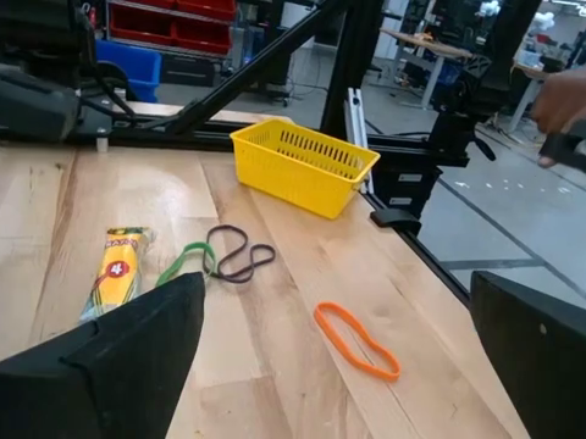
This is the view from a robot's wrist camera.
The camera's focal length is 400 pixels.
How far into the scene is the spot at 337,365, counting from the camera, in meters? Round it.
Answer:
0.27
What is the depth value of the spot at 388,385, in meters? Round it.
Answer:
0.26
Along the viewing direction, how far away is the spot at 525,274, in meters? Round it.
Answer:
2.02
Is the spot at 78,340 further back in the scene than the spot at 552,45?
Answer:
No
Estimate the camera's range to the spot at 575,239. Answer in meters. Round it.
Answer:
2.55
